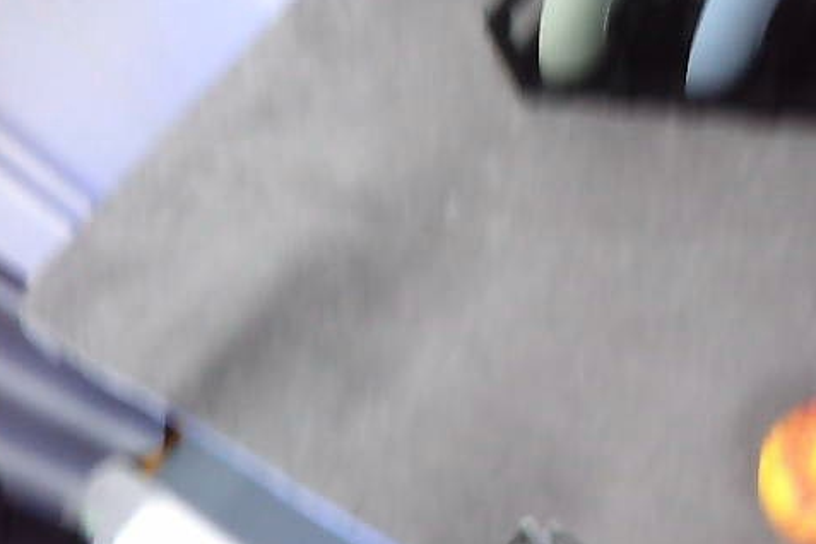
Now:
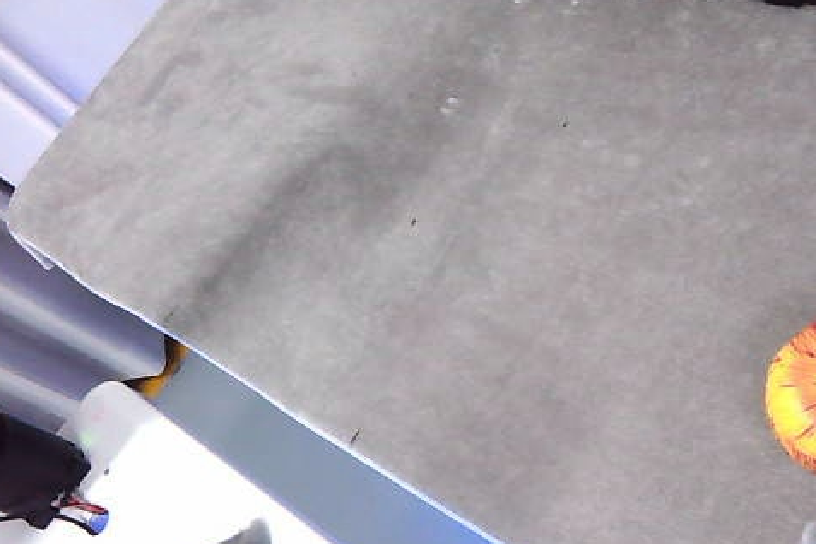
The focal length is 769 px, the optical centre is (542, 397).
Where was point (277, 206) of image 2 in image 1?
[286, 299]
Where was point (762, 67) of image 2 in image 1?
[744, 179]
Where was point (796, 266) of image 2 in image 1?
[782, 359]
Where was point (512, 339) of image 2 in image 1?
[511, 426]
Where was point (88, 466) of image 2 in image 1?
out of view
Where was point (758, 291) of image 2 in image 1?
[747, 382]
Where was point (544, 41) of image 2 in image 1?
[543, 154]
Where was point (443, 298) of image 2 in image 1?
[445, 387]
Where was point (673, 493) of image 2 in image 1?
out of view
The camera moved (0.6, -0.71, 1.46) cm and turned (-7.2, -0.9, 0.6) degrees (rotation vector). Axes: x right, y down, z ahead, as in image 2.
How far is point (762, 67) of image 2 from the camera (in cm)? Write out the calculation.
Same point in image 1: (744, 179)
Lens distortion: small
Without the rotation = (744, 179) rotated by (7.2, 0.9, -0.6) degrees = (764, 67)
Disparity in x = 764 - 762 = 2 px, too small to triangulate
Depth ≈ 47.4 cm
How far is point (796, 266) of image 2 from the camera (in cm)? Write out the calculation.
Same point in image 1: (782, 359)
Lens distortion: small
Without the rotation = (782, 359) rotated by (7.2, 0.9, -0.6) degrees = (798, 258)
Disparity in y = 258 - 266 = -8 px, too small to triangulate
Depth ≈ 41.1 cm
